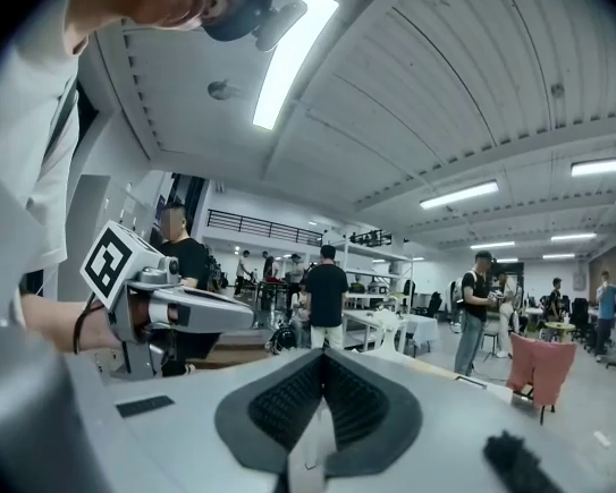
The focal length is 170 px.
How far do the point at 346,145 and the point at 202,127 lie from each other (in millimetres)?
1945

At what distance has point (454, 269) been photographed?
4589mm

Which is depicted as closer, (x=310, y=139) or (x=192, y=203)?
(x=310, y=139)

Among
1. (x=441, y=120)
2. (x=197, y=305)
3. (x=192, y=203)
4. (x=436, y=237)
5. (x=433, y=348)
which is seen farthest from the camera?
(x=192, y=203)

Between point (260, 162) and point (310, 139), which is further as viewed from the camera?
point (260, 162)

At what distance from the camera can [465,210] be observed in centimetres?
279.4

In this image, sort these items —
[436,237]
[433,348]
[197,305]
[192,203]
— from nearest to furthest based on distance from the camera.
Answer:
[197,305], [433,348], [436,237], [192,203]

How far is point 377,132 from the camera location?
5.774ft

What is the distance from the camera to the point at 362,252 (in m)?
3.147

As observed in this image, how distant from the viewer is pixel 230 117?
1.782 m

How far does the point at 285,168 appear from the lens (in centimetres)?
277.1

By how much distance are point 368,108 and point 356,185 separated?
154.2cm

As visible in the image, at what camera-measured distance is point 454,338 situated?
307.4 centimetres

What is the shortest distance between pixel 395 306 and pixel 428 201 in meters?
2.347

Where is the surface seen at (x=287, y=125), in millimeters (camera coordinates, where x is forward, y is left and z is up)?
(1613, 234, 1270)

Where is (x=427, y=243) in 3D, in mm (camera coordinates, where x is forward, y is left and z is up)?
(4675, -3772, 174)

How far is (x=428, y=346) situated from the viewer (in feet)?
8.370

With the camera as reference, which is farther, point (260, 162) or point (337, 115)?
point (260, 162)

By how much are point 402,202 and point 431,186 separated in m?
1.086

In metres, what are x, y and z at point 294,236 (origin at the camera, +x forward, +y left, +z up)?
(6.165, 0.493, 0.371)

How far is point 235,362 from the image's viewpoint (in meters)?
1.805

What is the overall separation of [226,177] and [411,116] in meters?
2.673

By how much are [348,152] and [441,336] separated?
4.865 meters
